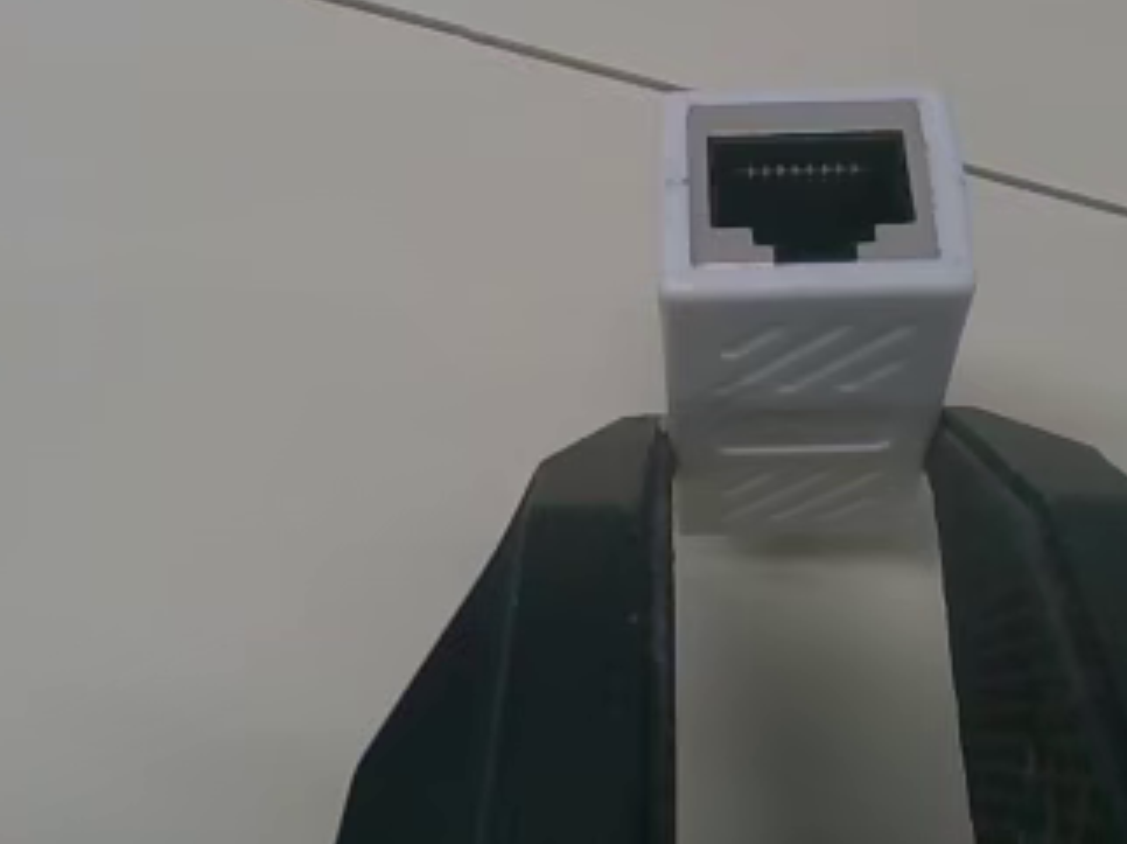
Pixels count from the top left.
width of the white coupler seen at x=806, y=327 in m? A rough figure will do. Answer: 0.02 m
